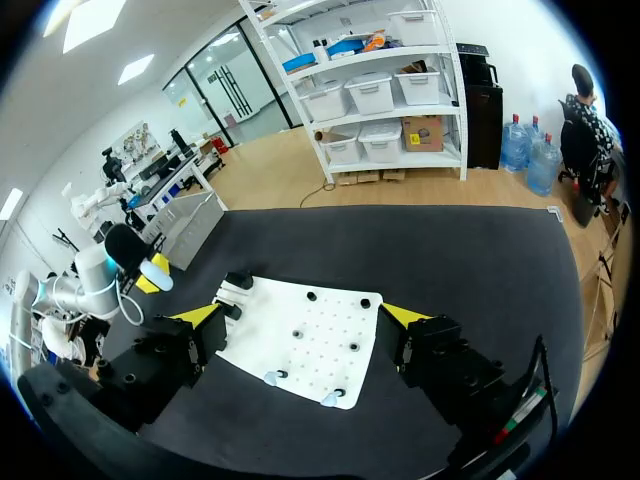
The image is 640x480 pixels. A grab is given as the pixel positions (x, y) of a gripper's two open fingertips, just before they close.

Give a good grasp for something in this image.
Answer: [[238, 305], [244, 327]]

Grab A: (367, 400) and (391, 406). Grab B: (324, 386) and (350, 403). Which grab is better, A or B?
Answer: B

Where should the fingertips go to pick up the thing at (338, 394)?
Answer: [[323, 390], [349, 403]]

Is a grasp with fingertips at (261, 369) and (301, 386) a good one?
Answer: Yes

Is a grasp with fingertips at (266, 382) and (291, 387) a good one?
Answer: Yes

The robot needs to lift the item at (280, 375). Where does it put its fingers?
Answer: [[259, 378], [300, 380]]

